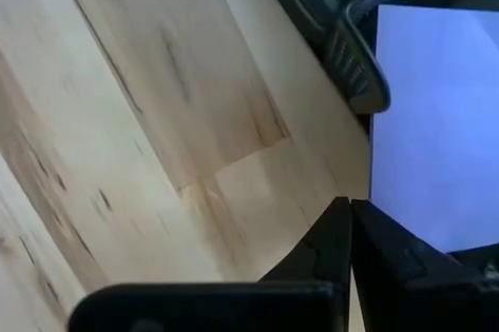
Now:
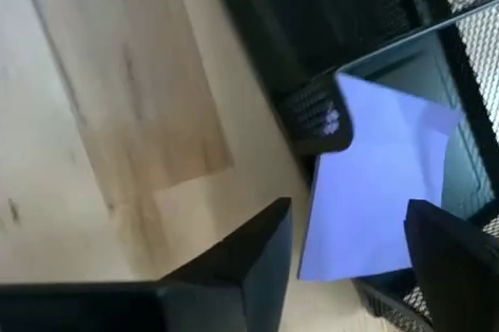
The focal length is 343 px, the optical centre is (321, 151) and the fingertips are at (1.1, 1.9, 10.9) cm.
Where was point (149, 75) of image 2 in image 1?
[188, 53]
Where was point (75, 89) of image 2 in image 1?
[126, 81]
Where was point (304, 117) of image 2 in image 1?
[343, 73]
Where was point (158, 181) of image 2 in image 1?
[216, 162]
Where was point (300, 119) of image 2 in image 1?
[342, 75]
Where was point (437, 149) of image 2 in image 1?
out of view
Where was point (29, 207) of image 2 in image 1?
[115, 196]
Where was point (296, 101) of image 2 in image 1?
[331, 55]
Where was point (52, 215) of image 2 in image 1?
[133, 201]
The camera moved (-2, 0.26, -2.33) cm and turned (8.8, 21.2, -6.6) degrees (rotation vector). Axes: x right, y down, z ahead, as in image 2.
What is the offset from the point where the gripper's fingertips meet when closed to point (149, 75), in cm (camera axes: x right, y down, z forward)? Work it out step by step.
Same point in image 1: (188, 53)
Lens distortion: small
With the camera's turn undone = (188, 53) rotated by (-8.8, -21.2, 6.6) degrees = (32, 66)
Disparity in x = 32 - 149 = -117 px
Pixels from centre = 32 - 321 = -289 px
Depth = (focal length * move right - pixels from centre * move ahead) / disparity = (343 * (-2) - (-289) * (-2.33)) / (-117) = (-686 - 673.37) / (-117) = -1359.37 / (-117) = 11.6 cm
Right of the camera = (x - centre x) * depth / focal length = (149 - 321) * 11.6 / 343 = -5.8 cm
Down from the camera = (y - centre y) * depth / focal length = (75 - 151) * 11.6 / 343 = -2.6 cm
Offset = (right, down, depth) - fingertips = (-5.8, -2.6, 11.6) - (1.1, 1.9, 10.9) = (-6.9, -4.5, 0.7) cm
If I closed now, would that point be between the fingertips? no
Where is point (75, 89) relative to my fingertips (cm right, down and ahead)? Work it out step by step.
Same point in image 1: (126, 81)
Lens distortion: small
With the camera's turn undone = (126, 81) rotated by (-8.8, -21.2, 6.6) degrees = (-77, 82)
Disparity in x = -77 - 75 = -152 px
Pixels from centre = -77 - 321 = -398 px
Depth = (focal length * move right - pixels from centre * move ahead) / disparity = (343 * (-2) - (-398) * (-2.33)) / (-152) = (-686 - 927.34) / (-152) = -1613.34 / (-152) = 10.6 cm
Right of the camera = (x - centre x) * depth / focal length = (75 - 321) * 10.6 / 343 = -7.6 cm
Down from the camera = (y - centre y) * depth / focal length = (89 - 151) * 10.6 / 343 = -1.9 cm
Offset = (right, down, depth) - fingertips = (-7.6, -1.9, 10.6) - (1.1, 1.9, 10.9) = (-8.7, -3.8, -0.3) cm
If I closed now, would that point be between the fingertips? no
